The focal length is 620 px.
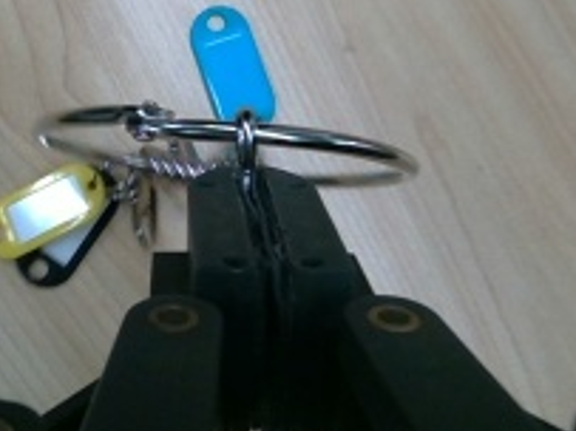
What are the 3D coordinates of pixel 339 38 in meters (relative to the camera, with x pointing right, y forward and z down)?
(0.018, 0.227, -0.065)

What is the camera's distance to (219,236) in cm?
8.9

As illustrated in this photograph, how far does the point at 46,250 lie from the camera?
0.206 m

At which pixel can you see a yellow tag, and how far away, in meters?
(43, 211), 0.201 meters

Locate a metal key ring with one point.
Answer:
(358, 143)

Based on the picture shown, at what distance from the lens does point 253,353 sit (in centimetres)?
8.4

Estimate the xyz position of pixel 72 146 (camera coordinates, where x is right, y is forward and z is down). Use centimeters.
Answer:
(-7.6, 20.9, -2.5)

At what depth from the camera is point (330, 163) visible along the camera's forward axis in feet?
0.745

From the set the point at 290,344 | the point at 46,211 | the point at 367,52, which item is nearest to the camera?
the point at 290,344

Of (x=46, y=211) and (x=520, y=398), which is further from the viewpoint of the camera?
(x=520, y=398)

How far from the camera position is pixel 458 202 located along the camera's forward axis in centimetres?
23.7

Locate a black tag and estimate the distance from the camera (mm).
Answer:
(66, 253), 207 mm

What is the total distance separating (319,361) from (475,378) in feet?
0.075

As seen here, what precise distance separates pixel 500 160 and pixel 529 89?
0.029 meters

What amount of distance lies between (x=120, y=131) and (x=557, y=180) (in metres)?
0.161

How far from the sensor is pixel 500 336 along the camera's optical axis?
0.788 ft

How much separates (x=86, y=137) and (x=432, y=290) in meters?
0.136

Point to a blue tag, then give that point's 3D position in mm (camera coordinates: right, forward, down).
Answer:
(234, 66), at (-19, 214, -52)

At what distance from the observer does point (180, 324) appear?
0.073m

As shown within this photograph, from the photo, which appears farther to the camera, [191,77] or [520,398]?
[520,398]

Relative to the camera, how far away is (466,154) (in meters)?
0.237
